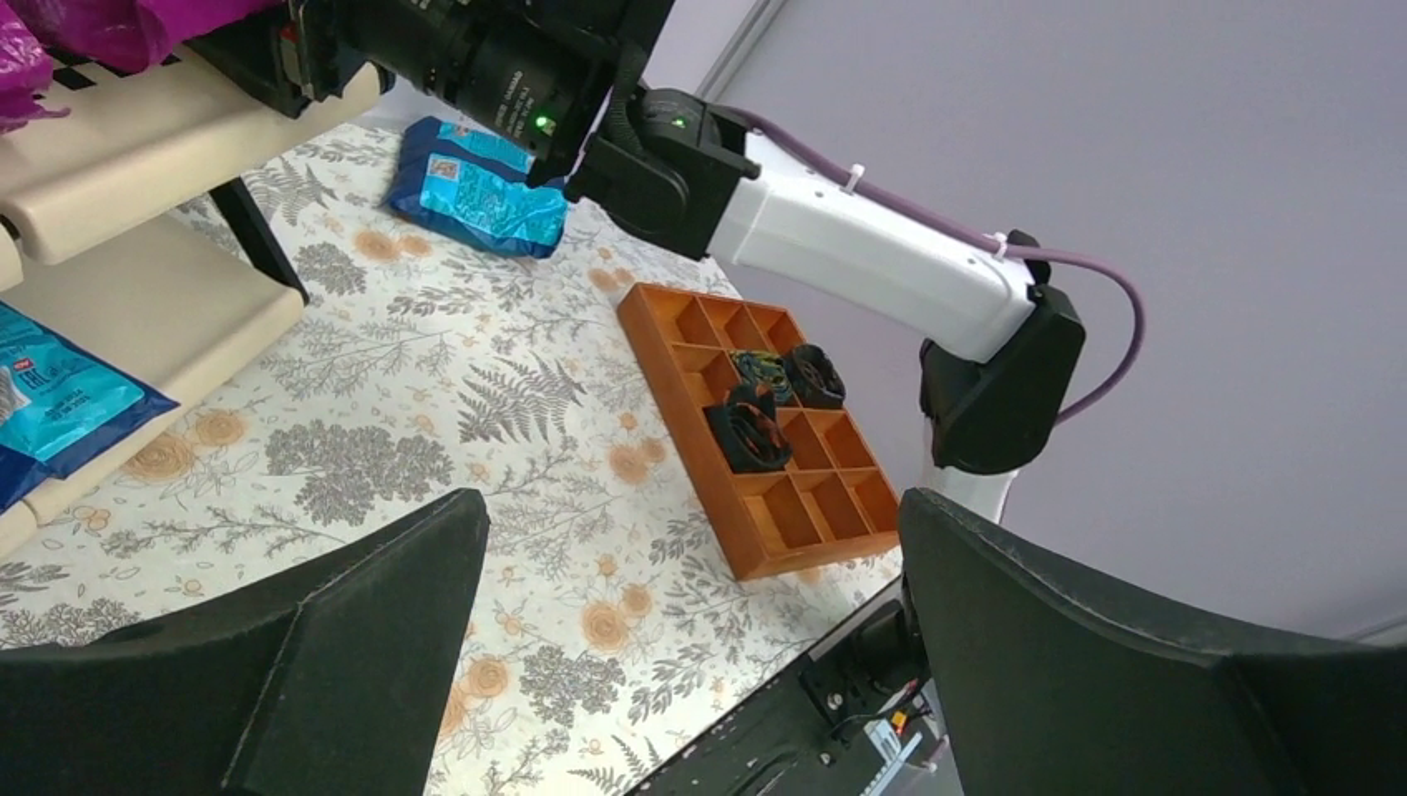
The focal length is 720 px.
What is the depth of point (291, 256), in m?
0.603
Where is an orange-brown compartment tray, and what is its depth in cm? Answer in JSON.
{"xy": [798, 518], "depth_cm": 74.4}
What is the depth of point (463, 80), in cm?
32.4
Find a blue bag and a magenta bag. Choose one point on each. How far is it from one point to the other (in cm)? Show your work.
Blue bag: at (462, 194), depth ~ 73.1 cm
Magenta bag: at (37, 67), depth ~ 24.7 cm
Offset in the image plane ~ 10.1 cm
Depth offset = 73.1 - 24.7 = 48.4 cm
Total distance = sqrt(offset in the image plane**2 + depth offset**2) = sqrt(10.1**2 + 48.4**2) = 49.4 cm
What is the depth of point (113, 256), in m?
0.480
